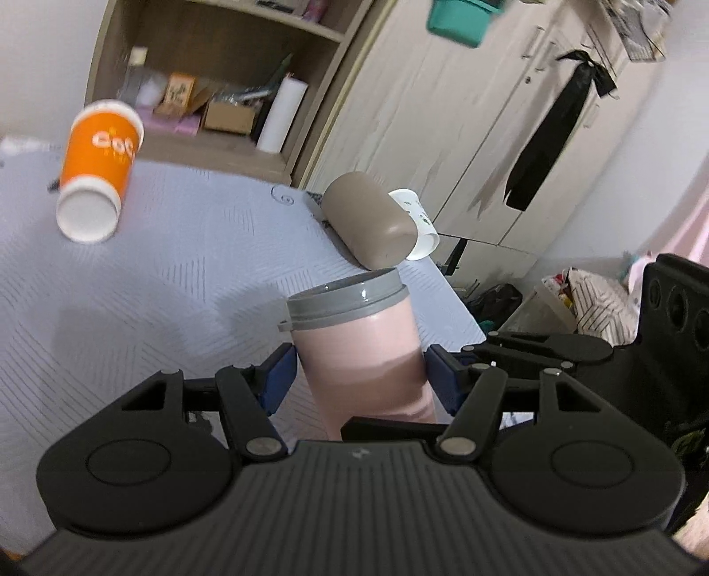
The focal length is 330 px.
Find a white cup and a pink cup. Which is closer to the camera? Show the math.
White cup: pixel (426, 239), depth ~ 41.7 cm
Pink cup: pixel (353, 328), depth ~ 12.3 cm
Depths: 12.3 < 41.7
Closer to the camera: pink cup
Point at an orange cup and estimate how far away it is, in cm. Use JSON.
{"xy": [107, 133], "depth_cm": 21.0}
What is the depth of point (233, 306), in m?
0.24
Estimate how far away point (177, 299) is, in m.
0.22
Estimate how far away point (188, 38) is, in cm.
58.8
